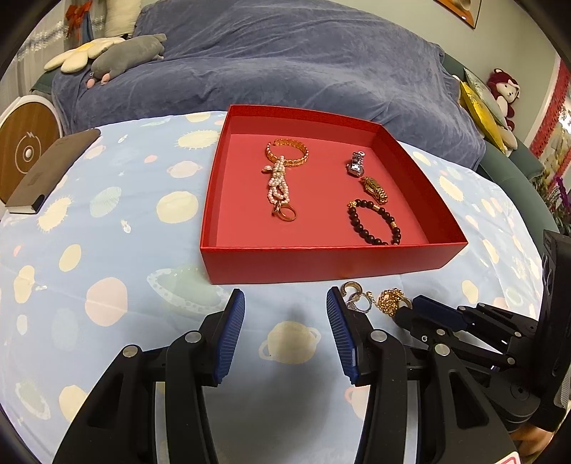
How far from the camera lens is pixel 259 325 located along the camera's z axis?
149mm

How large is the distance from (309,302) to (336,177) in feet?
0.562

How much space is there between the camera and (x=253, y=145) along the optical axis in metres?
0.283

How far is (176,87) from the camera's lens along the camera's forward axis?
0.587 m

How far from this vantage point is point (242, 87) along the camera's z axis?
24.72 inches

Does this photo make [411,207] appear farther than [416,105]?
No

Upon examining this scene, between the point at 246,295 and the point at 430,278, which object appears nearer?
the point at 246,295

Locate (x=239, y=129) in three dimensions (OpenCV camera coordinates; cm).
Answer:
(-6.9, -16.2, 29.2)

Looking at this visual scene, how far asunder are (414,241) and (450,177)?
0.910ft

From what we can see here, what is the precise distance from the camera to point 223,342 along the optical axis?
7.7 cm

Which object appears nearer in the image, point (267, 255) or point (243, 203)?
point (267, 255)

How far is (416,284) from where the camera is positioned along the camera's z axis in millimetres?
191

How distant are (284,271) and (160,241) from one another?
11.5 centimetres

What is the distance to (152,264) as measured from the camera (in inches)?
6.34

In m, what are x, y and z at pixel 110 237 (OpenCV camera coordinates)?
(-0.173, -0.003, 0.167)

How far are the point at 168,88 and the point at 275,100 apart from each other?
1.342 ft

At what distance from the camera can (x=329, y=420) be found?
0.366 feet
